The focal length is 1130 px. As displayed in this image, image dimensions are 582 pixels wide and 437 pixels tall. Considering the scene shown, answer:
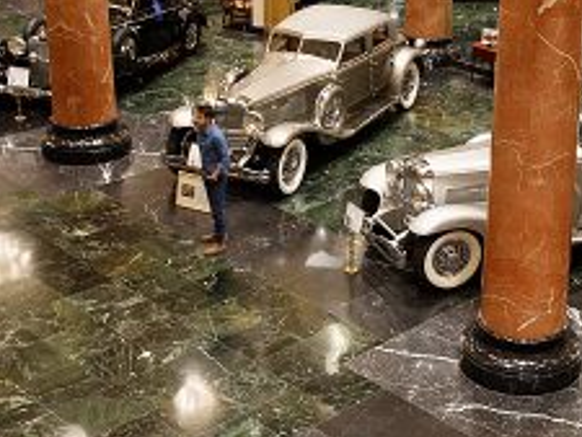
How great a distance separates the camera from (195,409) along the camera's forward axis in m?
7.49

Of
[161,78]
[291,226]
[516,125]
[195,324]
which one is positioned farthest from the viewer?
[161,78]

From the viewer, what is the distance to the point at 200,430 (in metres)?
7.26

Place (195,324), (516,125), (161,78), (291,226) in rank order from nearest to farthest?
(516,125) → (195,324) → (291,226) → (161,78)

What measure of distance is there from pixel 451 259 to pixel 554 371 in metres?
1.57

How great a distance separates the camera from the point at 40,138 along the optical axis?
12.2m

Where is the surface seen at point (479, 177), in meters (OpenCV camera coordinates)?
(1.47, -0.32, 8.78)

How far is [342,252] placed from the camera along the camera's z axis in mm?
9527

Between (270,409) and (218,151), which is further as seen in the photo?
(218,151)

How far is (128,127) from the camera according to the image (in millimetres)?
12368

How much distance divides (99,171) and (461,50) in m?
5.61

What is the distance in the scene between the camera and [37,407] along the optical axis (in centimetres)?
760

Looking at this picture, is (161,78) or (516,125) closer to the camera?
(516,125)

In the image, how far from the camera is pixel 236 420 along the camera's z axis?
289 inches

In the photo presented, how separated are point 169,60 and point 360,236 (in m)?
6.08

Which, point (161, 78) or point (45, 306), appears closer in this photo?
point (45, 306)

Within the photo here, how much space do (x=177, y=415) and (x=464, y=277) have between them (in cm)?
257

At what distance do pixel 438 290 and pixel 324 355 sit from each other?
1.28 m

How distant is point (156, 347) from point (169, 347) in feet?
0.29

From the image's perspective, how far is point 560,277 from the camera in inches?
283

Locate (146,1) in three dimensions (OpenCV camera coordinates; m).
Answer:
(-1.71, -2.61, 13.90)

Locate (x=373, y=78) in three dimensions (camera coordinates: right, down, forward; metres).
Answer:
(0.87, -1.48, 12.02)

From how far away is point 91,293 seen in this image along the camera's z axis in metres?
8.98
